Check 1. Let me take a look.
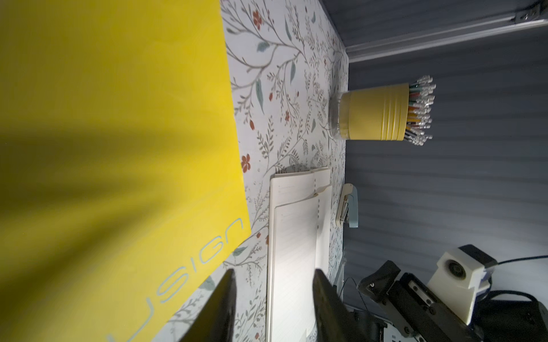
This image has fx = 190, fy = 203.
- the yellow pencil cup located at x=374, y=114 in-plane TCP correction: Right: 21.4 centimeters / up: 0.3 centimeters.
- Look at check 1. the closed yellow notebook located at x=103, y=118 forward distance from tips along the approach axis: 1.8 centimeters.
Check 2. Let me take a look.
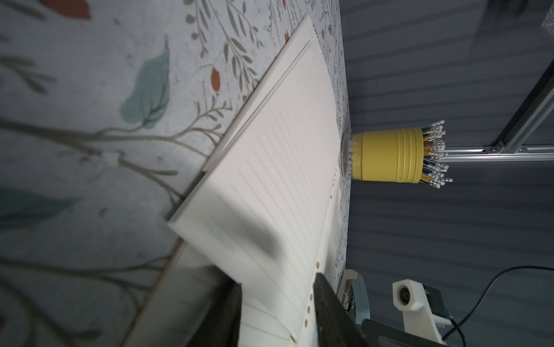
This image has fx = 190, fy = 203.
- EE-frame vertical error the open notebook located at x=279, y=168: Up: 3.6 centimeters.
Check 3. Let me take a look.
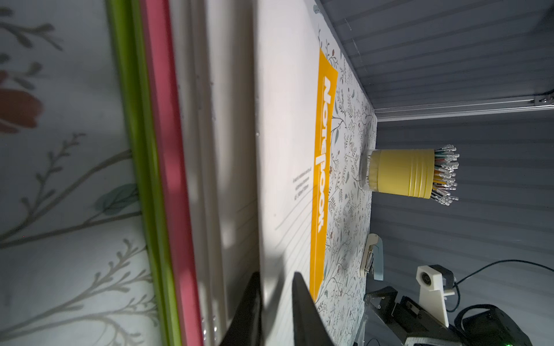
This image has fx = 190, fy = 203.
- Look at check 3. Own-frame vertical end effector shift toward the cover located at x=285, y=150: Up.
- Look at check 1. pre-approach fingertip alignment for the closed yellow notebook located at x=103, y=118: Left: 7.1 centimeters / up: 7.0 centimeters.
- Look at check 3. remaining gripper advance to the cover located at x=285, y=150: 2.8 centimeters.
